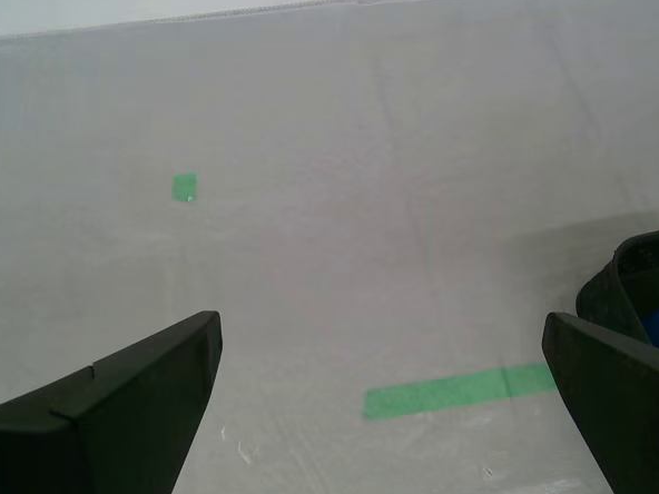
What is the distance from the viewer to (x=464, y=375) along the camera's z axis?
12.49 inches

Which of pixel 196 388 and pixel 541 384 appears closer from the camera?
pixel 196 388

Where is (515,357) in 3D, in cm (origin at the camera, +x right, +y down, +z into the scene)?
(14.0, 8.3, 32.1)

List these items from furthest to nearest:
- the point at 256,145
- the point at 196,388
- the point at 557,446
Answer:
the point at 256,145
the point at 557,446
the point at 196,388

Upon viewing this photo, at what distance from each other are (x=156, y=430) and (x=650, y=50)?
0.564m

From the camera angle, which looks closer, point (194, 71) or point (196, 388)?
point (196, 388)

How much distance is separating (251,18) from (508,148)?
0.313 meters

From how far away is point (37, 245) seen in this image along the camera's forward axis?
37.5 centimetres

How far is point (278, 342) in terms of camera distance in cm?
33.4

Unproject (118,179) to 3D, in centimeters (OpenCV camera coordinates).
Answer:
(-19.1, -6.1, 40.1)

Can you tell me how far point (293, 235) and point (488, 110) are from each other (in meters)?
0.224

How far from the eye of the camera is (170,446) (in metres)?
0.083

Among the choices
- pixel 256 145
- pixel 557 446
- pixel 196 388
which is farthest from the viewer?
pixel 256 145

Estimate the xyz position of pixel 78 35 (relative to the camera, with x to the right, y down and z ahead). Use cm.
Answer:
(-27.5, -23.3, 48.9)

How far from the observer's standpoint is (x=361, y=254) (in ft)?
1.185

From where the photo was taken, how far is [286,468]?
11.65 inches

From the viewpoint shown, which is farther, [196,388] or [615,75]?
[615,75]

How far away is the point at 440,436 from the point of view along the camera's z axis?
30.0 cm

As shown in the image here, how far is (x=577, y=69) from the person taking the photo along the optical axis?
0.436 meters

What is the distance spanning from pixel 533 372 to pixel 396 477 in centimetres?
12.6

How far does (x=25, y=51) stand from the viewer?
48.0cm

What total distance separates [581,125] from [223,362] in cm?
38.3

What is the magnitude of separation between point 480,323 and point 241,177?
0.239 metres
